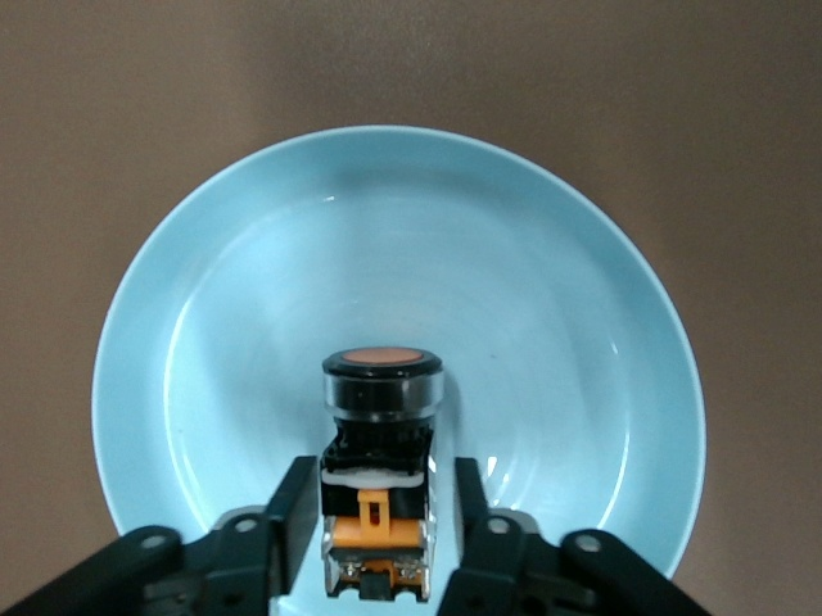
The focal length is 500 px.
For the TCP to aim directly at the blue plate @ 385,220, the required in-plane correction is 0.1 centimetres to the right and 9.2 centimetres up.
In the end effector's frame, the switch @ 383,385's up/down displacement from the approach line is 4.7 centimetres up.
